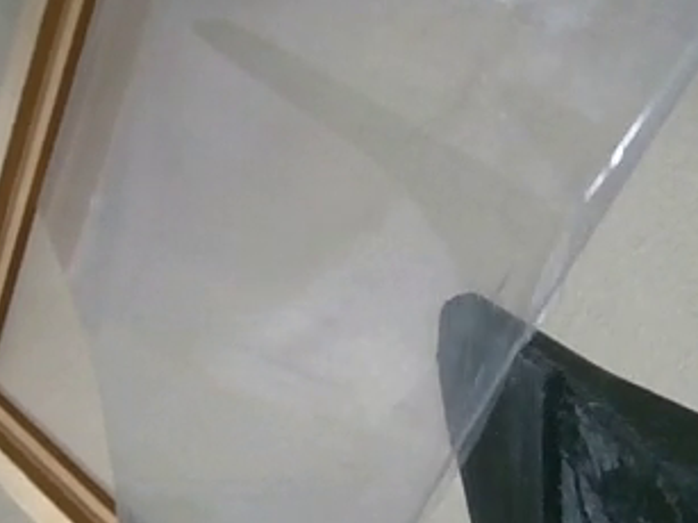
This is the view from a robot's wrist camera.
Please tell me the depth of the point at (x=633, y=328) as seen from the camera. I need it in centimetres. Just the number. 27.7
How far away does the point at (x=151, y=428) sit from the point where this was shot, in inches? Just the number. 14.9
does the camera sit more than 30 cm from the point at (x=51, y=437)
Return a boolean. true
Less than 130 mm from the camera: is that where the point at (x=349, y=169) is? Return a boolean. false
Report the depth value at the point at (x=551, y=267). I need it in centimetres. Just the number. 28.8
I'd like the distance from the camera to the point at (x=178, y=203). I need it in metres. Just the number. 0.361
